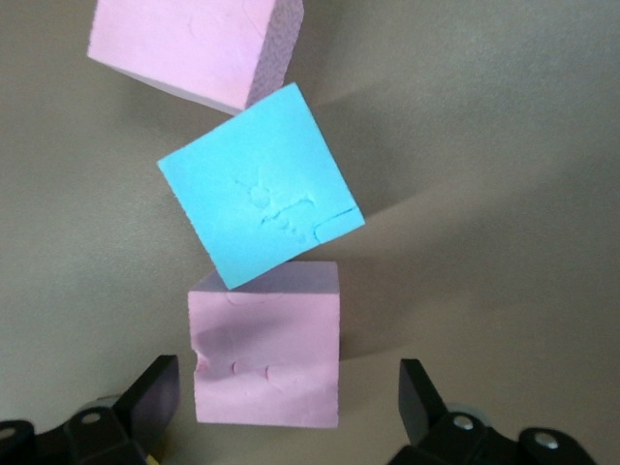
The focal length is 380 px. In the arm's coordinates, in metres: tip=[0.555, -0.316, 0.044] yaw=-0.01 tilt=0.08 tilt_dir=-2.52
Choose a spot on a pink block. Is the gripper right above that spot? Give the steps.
Pink block: pixel (269, 354)
Where the gripper would land: (289, 378)
Error right in the image ~ -0.007 m
Error up in the image ~ 0.015 m
Image right, in the arm's axes = (cos(yaw), sin(yaw)) = (cos(-0.01), sin(-0.01)) = (1.000, -0.010)
Image up, in the arm's axes = (-sin(yaw), cos(yaw)) = (0.010, 1.000)
Move = error right * image right + error up * image up = -0.007 * (1.000, -0.010) + 0.015 * (0.010, 1.000) = (-0.007, 0.015) m
New position = tip + move = (0.555, -0.316) + (-0.007, 0.015) = (0.548, -0.301) m
Distance to move = sqrt((-0.007)**2 + 0.015**2) = 0.017 m
Lined up (within 0.02 m)? 0.017 < 0.02, so yes
